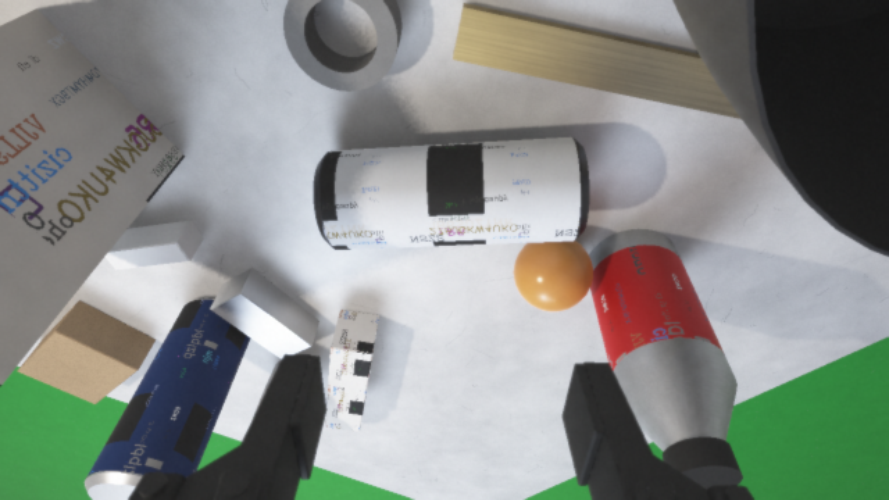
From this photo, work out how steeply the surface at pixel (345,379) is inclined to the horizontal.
0 deg

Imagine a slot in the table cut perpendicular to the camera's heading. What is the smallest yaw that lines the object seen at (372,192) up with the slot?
5 deg

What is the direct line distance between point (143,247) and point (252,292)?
6.9cm

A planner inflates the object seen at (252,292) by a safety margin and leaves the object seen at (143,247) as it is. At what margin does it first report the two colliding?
3.5cm

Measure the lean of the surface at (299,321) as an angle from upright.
0 deg

